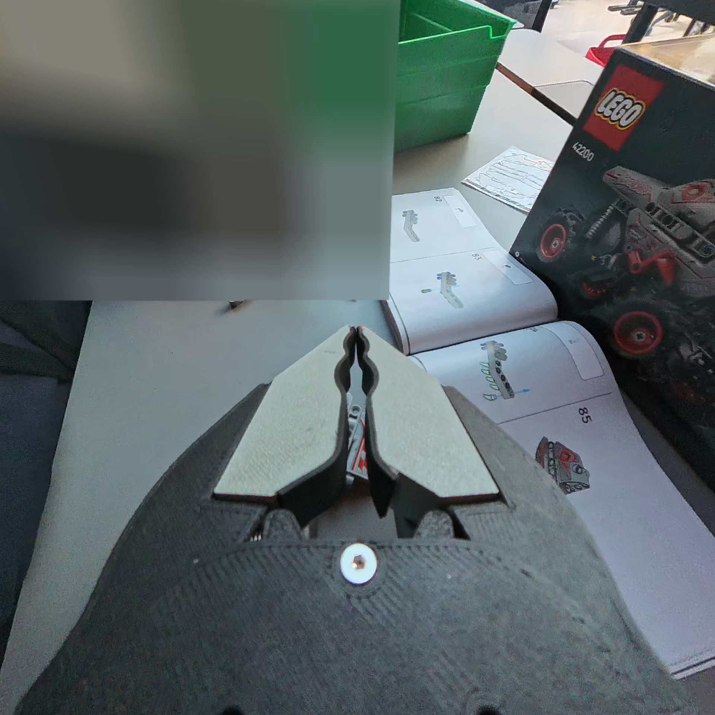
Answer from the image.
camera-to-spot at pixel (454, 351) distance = 0.21 metres.
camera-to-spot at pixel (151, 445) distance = 0.19 metres.
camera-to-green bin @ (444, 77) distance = 0.32 metres.
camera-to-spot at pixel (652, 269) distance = 0.17 metres.
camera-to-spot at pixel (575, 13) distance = 3.20 metres.
